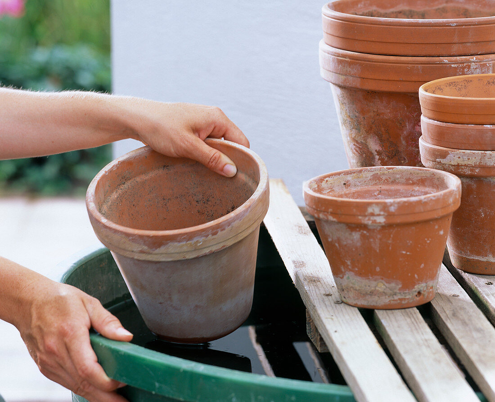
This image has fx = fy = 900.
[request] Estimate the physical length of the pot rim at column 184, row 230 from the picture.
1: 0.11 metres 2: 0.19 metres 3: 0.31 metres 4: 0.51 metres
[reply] 2
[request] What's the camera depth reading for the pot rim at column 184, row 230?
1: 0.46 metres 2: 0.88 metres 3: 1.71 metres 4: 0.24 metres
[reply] 2
